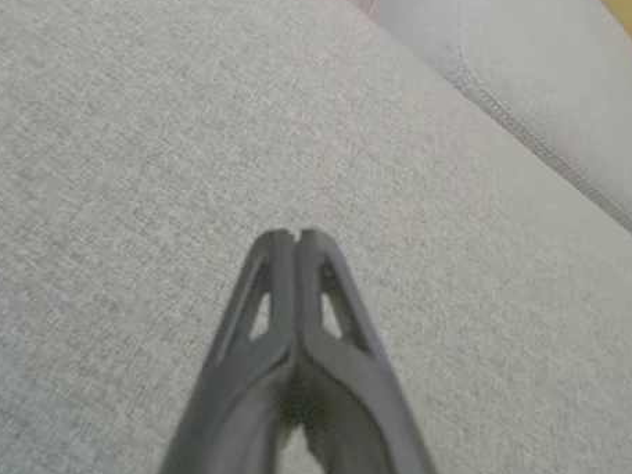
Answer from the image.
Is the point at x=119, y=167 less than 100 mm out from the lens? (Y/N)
N
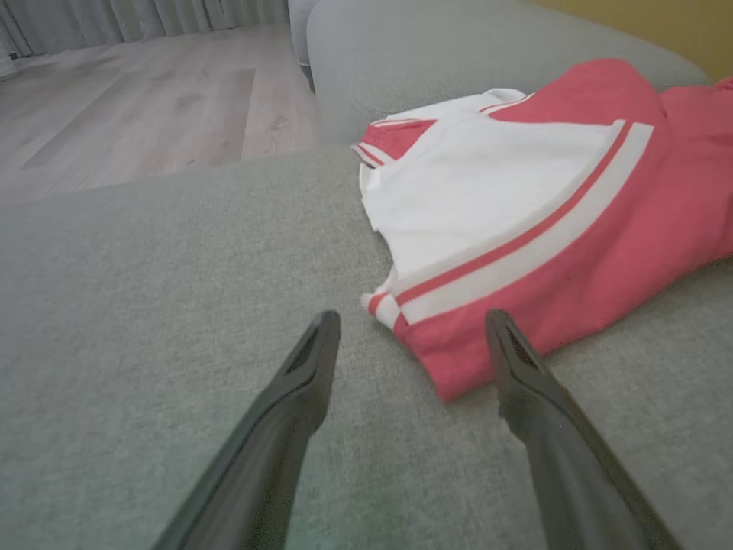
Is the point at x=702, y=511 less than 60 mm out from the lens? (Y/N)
N
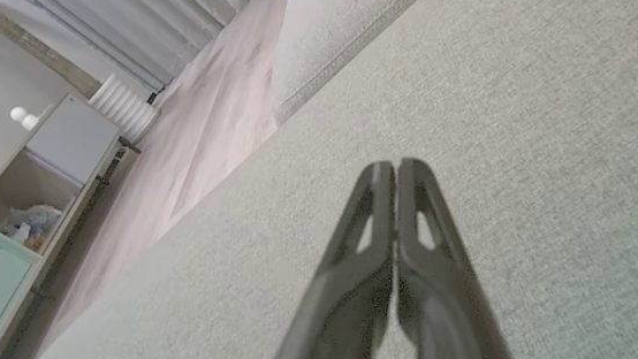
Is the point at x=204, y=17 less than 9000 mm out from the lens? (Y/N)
Y
